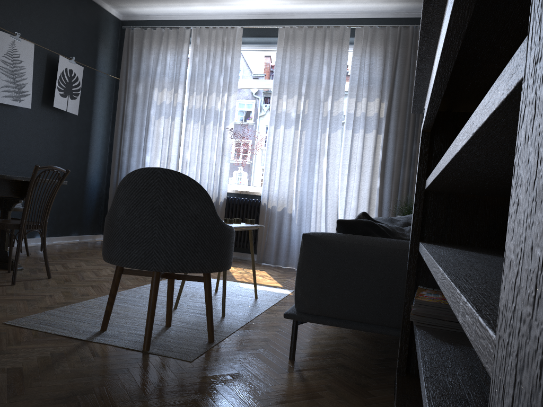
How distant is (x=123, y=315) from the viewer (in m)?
2.62

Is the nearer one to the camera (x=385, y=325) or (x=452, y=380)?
(x=452, y=380)

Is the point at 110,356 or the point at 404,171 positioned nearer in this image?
the point at 110,356

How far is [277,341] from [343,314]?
0.53 m

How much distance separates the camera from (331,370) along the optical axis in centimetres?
206

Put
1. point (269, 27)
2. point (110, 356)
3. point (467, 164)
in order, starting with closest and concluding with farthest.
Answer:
1. point (467, 164)
2. point (110, 356)
3. point (269, 27)

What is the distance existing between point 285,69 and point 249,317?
3478 mm

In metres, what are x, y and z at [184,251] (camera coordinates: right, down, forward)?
(-0.39, 0.18, 2.09)

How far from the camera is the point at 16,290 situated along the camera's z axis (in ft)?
9.78

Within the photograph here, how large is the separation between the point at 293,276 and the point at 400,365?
9.69 ft

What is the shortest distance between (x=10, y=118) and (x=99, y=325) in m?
3.25

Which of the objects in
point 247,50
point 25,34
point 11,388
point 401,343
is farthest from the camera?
point 247,50

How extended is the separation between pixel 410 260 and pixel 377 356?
0.75m

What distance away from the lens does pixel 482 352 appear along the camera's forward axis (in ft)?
1.31

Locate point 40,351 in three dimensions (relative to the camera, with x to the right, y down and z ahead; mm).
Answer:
(-954, 581, 1942)

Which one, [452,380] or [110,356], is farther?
[110,356]

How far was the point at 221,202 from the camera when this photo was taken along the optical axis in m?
5.63

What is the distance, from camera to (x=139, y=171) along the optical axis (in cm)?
203

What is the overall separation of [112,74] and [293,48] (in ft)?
8.14

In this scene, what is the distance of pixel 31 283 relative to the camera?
3.21 metres

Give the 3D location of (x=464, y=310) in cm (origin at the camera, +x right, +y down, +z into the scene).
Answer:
(22, 11, 52)

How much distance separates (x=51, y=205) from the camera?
337 centimetres

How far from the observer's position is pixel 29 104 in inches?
189
